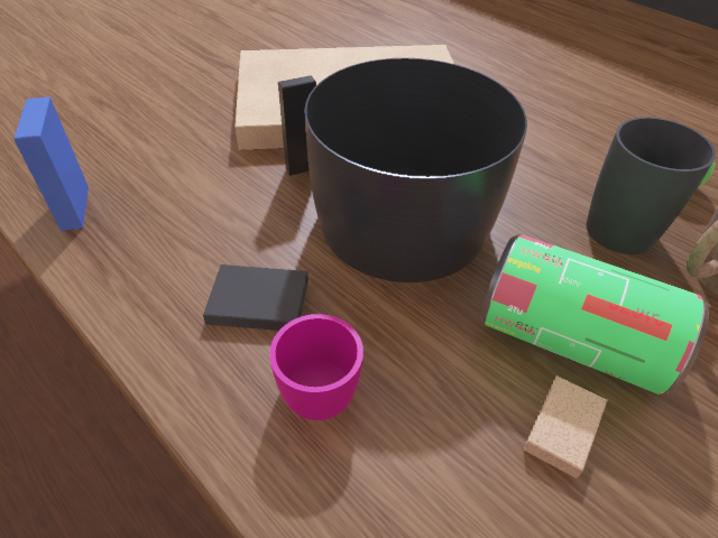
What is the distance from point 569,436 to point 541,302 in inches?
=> 3.1 inches.
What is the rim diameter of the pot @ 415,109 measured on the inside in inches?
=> 6.0 inches.
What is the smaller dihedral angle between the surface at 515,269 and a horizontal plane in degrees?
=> 28°.
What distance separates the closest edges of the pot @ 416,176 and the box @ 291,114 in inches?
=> 0.9 inches.
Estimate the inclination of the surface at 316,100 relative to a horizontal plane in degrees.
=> 89°.
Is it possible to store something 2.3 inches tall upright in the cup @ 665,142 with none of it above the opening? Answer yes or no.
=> Yes.
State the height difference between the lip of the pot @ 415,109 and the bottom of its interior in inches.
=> 4.0 inches.
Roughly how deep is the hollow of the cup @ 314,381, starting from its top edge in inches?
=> 1.6 inches.
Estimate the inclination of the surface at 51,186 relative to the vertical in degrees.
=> 0°.
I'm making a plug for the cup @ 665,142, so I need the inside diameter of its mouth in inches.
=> 2.5 inches.
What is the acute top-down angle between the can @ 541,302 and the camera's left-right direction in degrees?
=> 27°.
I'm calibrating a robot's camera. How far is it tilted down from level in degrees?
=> 47°.
